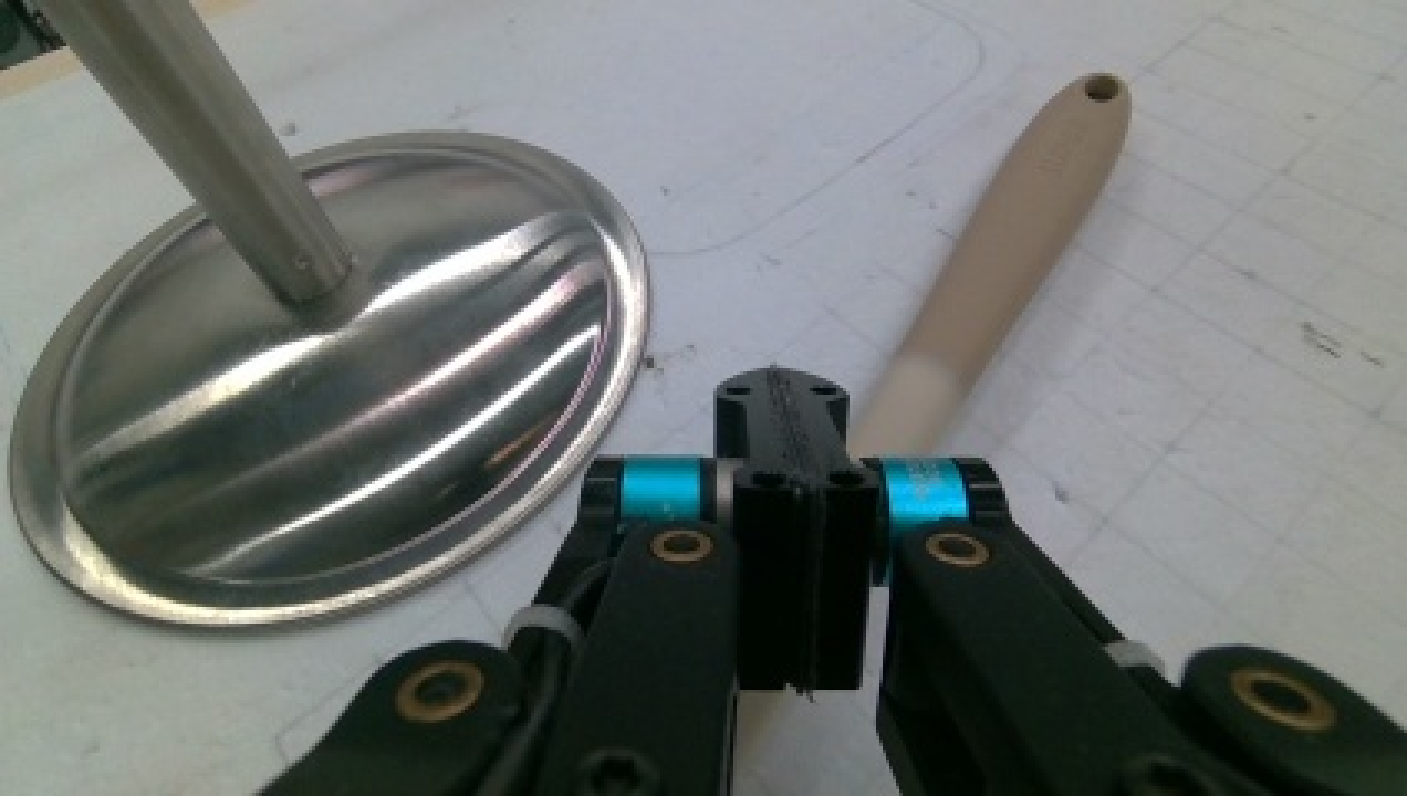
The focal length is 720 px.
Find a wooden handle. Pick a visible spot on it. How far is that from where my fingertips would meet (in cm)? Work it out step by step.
Where the fingertips would meet: pixel (765, 445), depth: about 11.4 cm
Wooden handle: pixel (997, 250), depth: about 15.6 cm
Forward = object depth - fingertip depth = 15.6 - 11.4 = 4.2 cm
Right of the fingertips: about 5.4 cm
Down from the fingertips: about -3.9 cm
Straight-line distance = sqrt(forward^2 + right^2 + down^2) = sqrt(4.2^2 + 5.4^2 + (-3.9)^2) = 7.9 cm
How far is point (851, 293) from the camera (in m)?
0.172
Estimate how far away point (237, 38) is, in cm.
26.1
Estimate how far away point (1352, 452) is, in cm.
14.0
